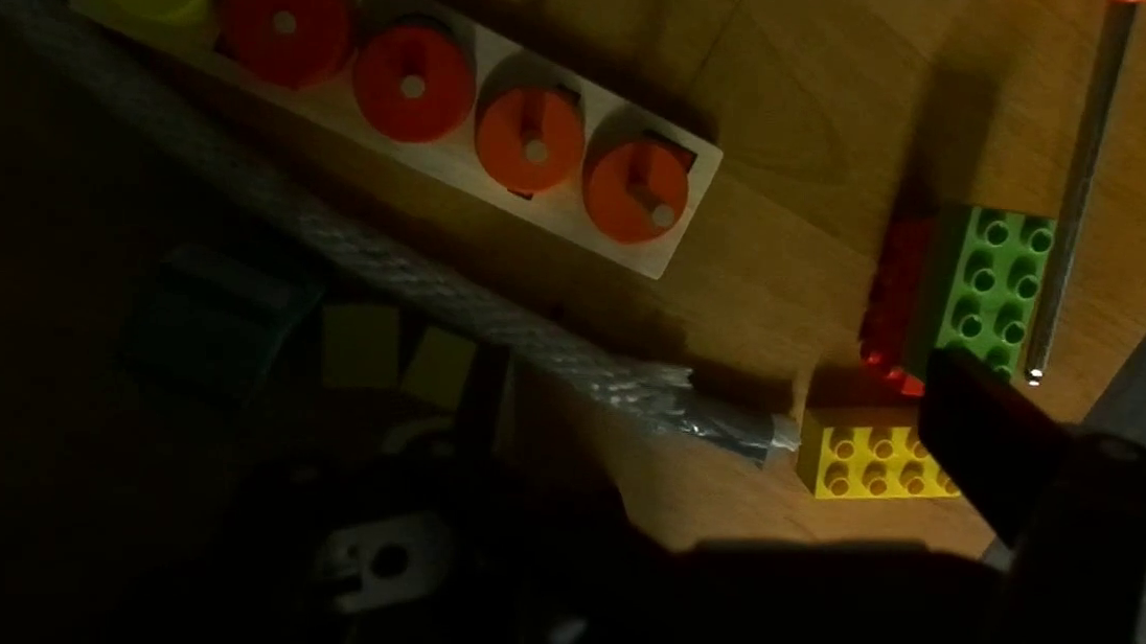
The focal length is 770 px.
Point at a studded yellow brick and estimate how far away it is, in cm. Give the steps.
Position in the image: (871, 464)
Endpoints: (876, 408), (878, 498)
Span in the image = sqrt((878 - 876)^2 + (498 - 408)^2) = 90 px
True span: about 3.6 cm
Depth = focal length * true span / span in the image = 770 * 3.6 / 90 = 30.8 cm
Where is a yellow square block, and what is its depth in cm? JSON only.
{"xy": [362, 347], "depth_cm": 27.9}
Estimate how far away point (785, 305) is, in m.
0.31
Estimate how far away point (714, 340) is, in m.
0.31
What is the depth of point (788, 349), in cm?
31.2
